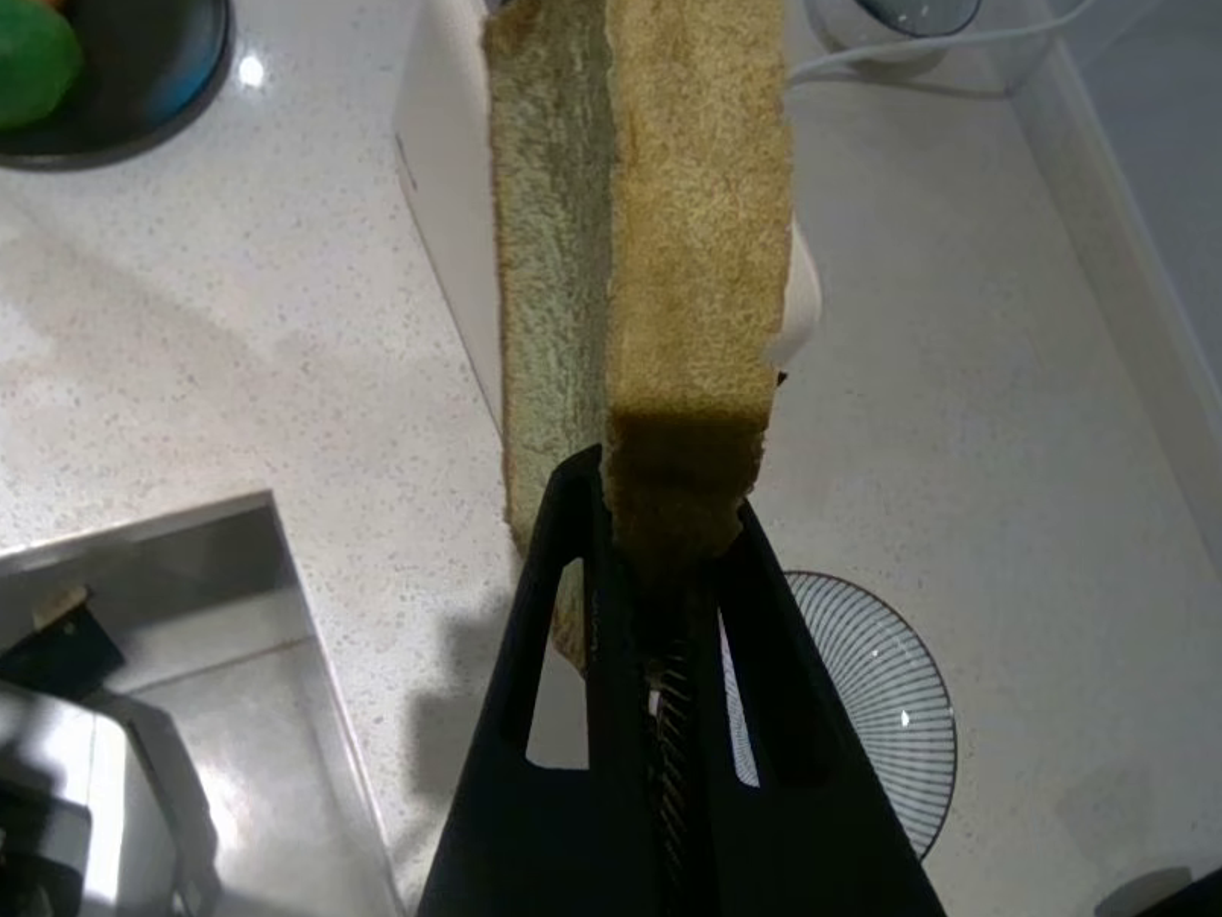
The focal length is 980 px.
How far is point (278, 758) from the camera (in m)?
1.32
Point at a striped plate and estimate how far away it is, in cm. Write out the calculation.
Position in the image: (876, 654)
Opposite edges: (836, 578), (948, 806)
Size in pixels = sqrt((948 - 836)**2 + (806 - 578)**2) = 254 px
True size ~ 14.1 cm
Depth = focal length * true size / size in pixels = 980 * 14.1 / 254 = 54.4 cm
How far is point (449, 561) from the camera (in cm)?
53.1
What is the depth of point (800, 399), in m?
0.61
